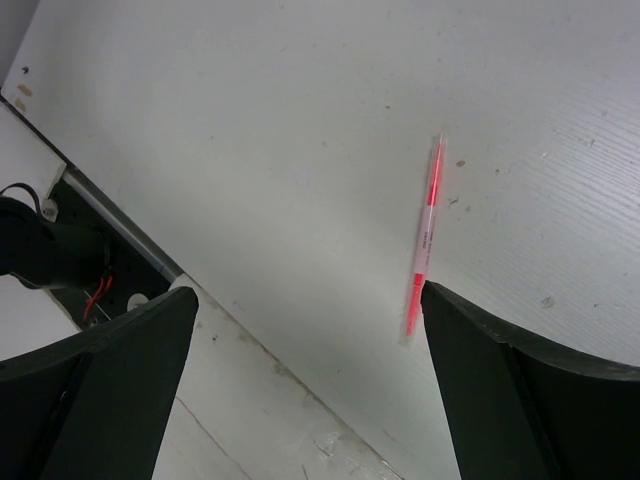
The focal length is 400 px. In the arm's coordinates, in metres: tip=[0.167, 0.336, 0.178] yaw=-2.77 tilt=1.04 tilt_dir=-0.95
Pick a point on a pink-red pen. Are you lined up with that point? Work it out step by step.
Pink-red pen: at (423, 249)
Where the gripper would land if lowered vertically: (397, 291)
Error right in the image: about 0.020 m
Error up in the image: about 0.029 m
Image right, in the arm's axes = (cos(yaw), sin(yaw)) = (cos(-2.77), sin(-2.77)) = (-0.932, -0.363)
Image up, in the arm's axes = (-sin(yaw), cos(yaw)) = (0.363, -0.932)
Move = error right * image right + error up * image up = 0.020 * (-0.932, -0.363) + 0.029 * (0.363, -0.932) = (-0.008, -0.034) m
Goal = tip + move = (0.167, 0.336) + (-0.008, -0.034) = (0.159, 0.302) m
Length of the move = sqrt((-0.008)^2 + (-0.034)^2) = 0.035 m
Lined up (within 0.02 m)? 0.035 >= 0.02, so no
